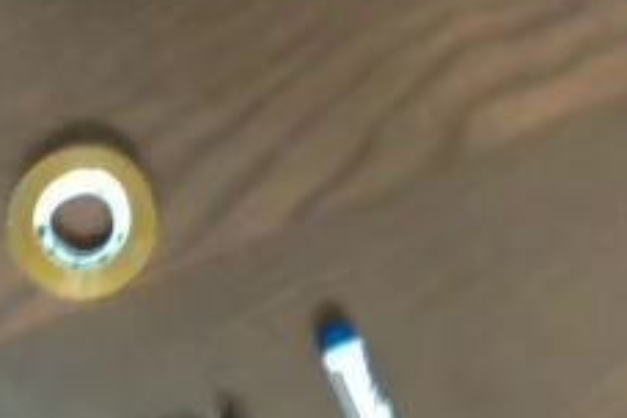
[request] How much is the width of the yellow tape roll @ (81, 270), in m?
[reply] 0.056 meters
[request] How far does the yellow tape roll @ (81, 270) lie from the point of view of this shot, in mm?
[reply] 326 millimeters
